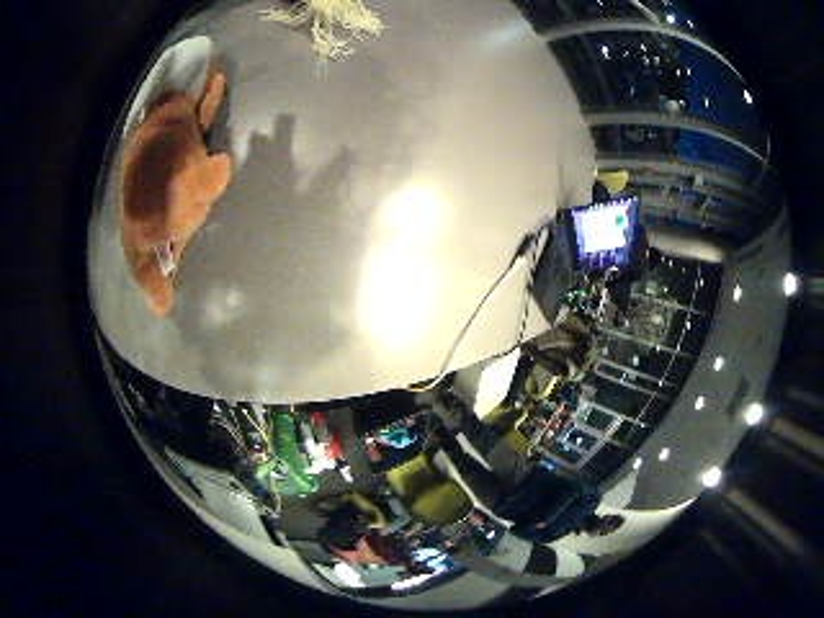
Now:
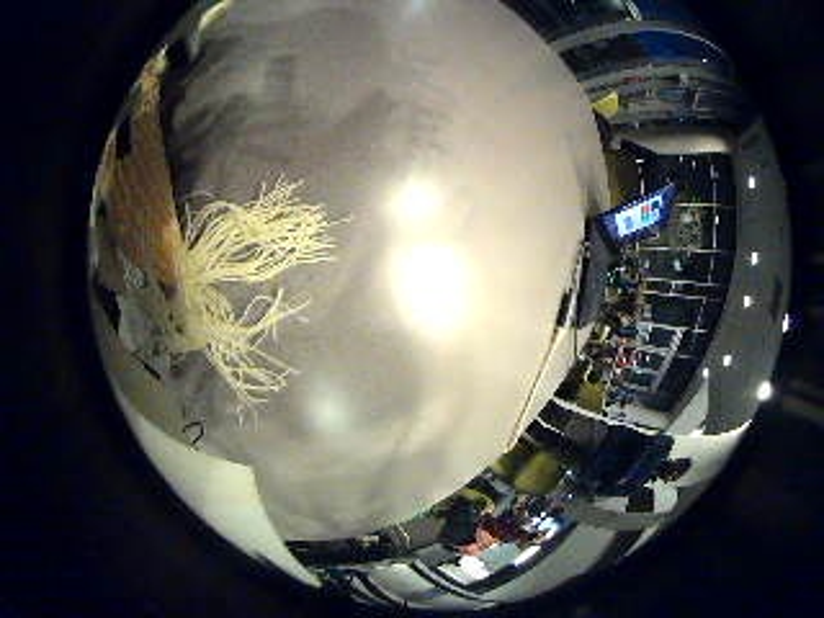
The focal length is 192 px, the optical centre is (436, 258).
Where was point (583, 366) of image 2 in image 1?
[514, 414]
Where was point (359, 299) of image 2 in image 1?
[419, 84]
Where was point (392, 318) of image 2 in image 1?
[426, 102]
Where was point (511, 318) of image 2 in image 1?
[484, 187]
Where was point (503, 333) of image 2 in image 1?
[476, 190]
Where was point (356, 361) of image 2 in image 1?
[399, 101]
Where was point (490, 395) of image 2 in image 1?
[450, 238]
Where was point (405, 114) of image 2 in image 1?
[467, 57]
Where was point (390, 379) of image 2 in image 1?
[405, 126]
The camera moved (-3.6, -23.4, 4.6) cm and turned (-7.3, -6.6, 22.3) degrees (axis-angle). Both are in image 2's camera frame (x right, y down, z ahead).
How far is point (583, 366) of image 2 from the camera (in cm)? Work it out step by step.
Match in image 1: (514, 414)
Lens distortion: too large to triangulate
Estimated depth ≈ 185.5 cm
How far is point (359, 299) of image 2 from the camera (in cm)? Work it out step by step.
Match in image 1: (419, 84)
Lens distortion: too large to triangulate
Estimated depth ≈ 11.1 cm
